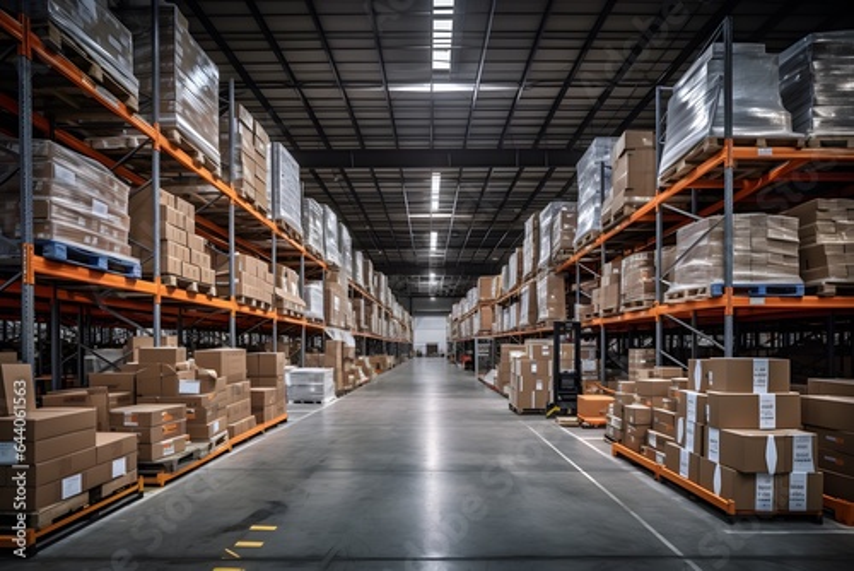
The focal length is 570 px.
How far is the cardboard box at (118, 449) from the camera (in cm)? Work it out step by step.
Endpoints: (95, 447), (137, 447)
True span ≈ 33.1 cm
Span in pixels = 137 − 95 = 42 px
Distance = focal length × true span ÷ span in pixels = 570 × 33.1 ÷ 42 = 449.2 cm
